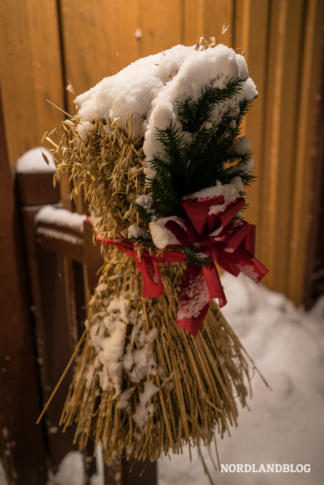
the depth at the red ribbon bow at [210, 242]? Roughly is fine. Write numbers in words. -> sixty-five centimetres
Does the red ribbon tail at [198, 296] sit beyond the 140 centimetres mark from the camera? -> no
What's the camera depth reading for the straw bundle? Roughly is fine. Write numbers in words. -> sixty-nine centimetres
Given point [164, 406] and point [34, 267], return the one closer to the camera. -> point [164, 406]
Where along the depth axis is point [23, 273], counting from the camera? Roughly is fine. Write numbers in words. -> one hundred two centimetres
